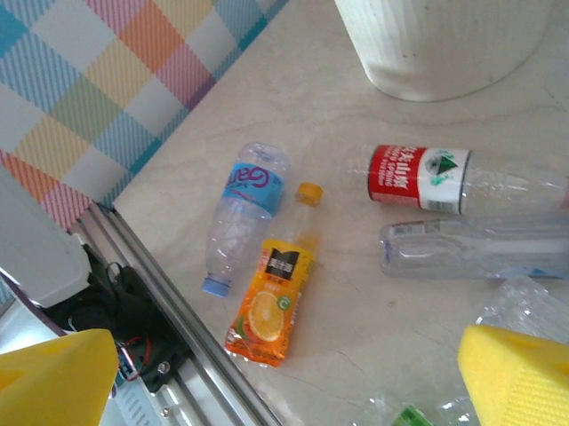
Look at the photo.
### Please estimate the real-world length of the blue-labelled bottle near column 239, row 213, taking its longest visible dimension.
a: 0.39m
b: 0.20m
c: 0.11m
b

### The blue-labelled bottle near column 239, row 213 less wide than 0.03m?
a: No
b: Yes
a

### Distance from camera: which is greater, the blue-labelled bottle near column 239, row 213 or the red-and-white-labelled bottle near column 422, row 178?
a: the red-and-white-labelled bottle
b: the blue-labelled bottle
b

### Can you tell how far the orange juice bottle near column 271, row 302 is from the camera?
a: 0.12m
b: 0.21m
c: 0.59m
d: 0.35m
d

